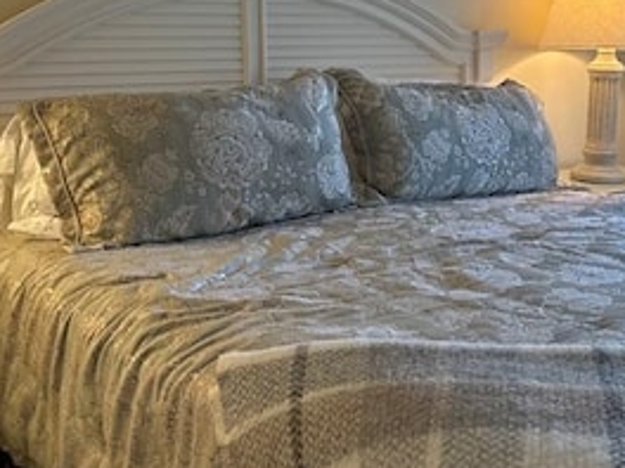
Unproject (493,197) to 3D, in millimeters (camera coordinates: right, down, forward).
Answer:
(538, -112, 3047)

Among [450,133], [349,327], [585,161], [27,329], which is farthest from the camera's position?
[585,161]

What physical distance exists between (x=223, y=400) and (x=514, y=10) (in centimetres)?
265

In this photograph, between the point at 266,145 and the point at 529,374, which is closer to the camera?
the point at 529,374

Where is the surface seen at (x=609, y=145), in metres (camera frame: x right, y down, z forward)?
(1.06, -0.32, 3.66)

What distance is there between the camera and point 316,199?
8.74 ft

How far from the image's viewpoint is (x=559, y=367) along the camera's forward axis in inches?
54.7

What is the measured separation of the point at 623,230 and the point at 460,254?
0.50m

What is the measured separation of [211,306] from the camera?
1.88m

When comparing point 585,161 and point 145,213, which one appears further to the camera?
point 585,161

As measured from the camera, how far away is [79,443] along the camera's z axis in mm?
2018

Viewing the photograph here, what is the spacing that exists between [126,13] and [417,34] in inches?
42.4

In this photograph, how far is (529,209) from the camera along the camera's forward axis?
2.84 m

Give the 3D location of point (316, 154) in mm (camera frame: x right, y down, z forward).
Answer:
(9, -210, 2674)

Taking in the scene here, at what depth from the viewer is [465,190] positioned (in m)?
2.99

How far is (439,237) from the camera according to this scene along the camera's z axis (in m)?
2.47

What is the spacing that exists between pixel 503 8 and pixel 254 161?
62.7 inches

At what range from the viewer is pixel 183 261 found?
223 centimetres

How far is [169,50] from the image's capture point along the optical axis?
2909mm

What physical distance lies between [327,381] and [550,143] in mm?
2052

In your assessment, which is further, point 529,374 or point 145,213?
point 145,213

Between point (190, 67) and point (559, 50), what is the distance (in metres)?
1.65

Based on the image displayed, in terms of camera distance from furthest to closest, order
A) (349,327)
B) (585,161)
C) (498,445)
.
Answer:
(585,161) → (349,327) → (498,445)
